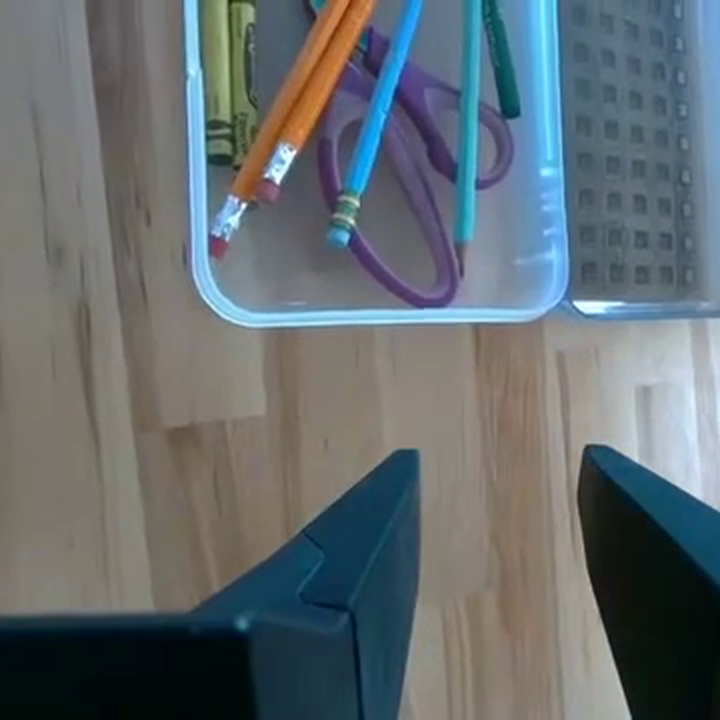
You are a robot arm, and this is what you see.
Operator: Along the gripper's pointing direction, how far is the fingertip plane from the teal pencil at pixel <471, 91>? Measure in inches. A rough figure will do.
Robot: 7
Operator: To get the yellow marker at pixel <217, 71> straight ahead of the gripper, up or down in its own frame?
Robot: up
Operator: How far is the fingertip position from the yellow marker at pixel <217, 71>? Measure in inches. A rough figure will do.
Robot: 7
